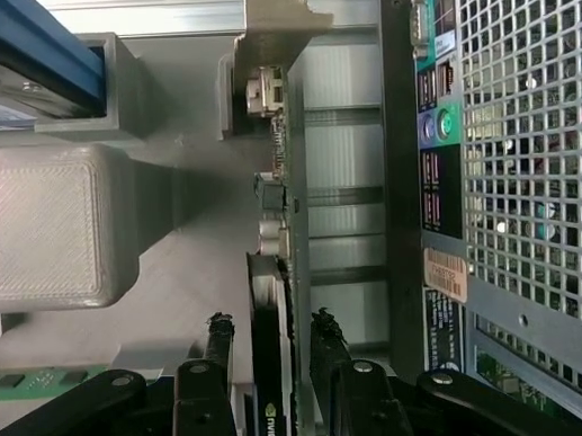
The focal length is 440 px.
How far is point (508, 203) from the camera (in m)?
0.139
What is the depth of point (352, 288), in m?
0.223
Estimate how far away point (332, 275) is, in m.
0.223
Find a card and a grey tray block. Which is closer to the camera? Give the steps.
Card: at (283, 216), depth ≈ 14.3 cm
Grey tray block: at (35, 221), depth ≈ 7.3 cm
Comparison: 7.3 < 14.3
Closer: grey tray block
